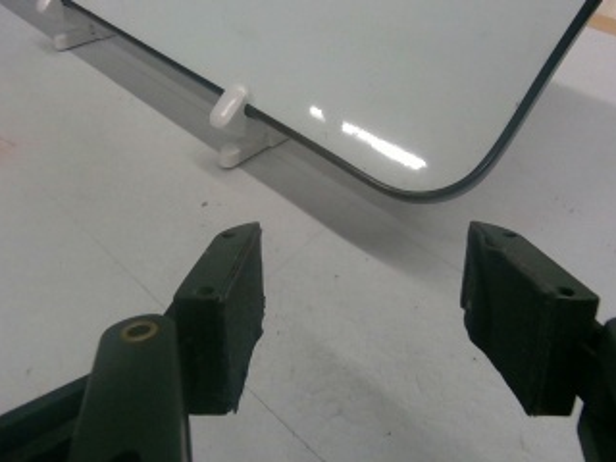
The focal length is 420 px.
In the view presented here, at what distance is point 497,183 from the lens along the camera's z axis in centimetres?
21.1

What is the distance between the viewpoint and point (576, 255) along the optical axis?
0.597 ft

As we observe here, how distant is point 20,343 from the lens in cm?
15.2

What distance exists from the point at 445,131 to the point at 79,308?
153mm

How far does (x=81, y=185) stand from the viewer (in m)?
0.202

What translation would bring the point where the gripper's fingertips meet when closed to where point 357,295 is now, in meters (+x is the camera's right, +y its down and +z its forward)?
(0.006, 0.019, 0.054)

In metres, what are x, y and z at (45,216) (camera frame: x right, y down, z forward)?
(-0.116, -0.006, 0.190)

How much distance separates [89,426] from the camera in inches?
1.97

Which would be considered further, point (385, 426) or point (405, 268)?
point (405, 268)

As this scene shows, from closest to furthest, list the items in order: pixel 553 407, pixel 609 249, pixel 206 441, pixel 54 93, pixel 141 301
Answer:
pixel 553 407 < pixel 206 441 < pixel 141 301 < pixel 609 249 < pixel 54 93

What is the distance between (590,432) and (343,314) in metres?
0.100

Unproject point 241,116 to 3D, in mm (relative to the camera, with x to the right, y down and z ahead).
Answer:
(-30, -52, 193)

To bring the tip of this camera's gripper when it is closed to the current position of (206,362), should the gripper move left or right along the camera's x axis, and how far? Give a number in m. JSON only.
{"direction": "left", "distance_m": 0.031}

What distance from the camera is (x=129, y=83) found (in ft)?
0.852

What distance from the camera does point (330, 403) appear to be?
13.9 centimetres

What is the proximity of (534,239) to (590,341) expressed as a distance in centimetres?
13.2

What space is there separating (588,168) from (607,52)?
15.7cm

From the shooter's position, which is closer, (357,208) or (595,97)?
(357,208)

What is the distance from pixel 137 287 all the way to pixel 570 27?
0.185 m

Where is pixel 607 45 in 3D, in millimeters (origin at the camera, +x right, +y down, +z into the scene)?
(237, -147, 318)

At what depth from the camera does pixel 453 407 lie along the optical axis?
5.44 inches

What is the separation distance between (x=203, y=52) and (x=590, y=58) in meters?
0.283

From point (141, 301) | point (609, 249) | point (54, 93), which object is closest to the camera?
point (141, 301)

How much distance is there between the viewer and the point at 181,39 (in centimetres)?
21.7

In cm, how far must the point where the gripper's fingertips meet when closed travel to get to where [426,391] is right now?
6.3

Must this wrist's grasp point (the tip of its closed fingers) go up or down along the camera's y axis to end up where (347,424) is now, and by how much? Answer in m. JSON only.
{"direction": "down", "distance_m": 0.056}

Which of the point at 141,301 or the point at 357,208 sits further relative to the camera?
the point at 357,208
